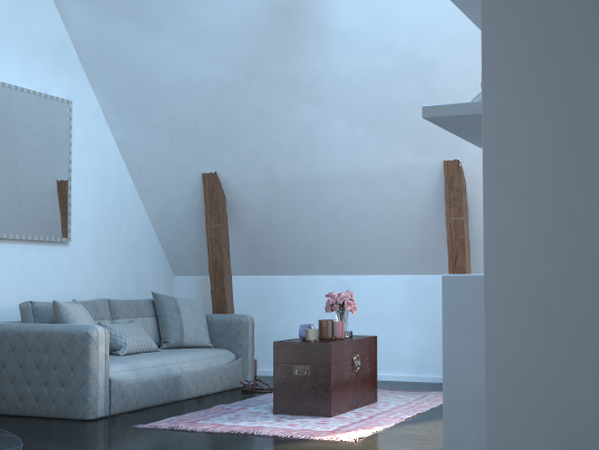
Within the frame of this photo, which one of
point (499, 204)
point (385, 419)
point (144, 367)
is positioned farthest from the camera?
point (144, 367)

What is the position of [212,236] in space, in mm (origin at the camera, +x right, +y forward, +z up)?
(-782, 8903, -101)

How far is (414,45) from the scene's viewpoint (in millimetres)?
7416

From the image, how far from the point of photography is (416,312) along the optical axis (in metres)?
8.83

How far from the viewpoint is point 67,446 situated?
5403 mm

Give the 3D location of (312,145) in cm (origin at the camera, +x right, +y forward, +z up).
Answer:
(11, 830, 66)

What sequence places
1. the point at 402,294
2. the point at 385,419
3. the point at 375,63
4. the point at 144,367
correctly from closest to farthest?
the point at 385,419 → the point at 144,367 → the point at 375,63 → the point at 402,294

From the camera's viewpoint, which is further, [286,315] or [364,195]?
[286,315]

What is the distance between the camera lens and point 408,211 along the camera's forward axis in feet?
27.6

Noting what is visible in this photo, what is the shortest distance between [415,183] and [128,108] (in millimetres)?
2587

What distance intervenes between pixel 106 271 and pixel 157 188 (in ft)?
3.07

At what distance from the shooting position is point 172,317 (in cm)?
819

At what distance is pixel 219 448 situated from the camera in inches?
209

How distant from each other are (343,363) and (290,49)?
8.45 ft

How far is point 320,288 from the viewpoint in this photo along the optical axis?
9.21 metres

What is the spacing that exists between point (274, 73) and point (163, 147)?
56.7 inches

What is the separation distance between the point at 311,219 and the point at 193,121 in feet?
4.45

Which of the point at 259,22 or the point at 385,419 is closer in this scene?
the point at 385,419

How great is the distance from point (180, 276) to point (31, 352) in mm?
3342

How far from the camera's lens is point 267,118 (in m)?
8.28

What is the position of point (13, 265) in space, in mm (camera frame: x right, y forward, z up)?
(-2209, 7666, -311)

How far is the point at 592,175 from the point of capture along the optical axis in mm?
1364

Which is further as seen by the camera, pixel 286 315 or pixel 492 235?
pixel 286 315
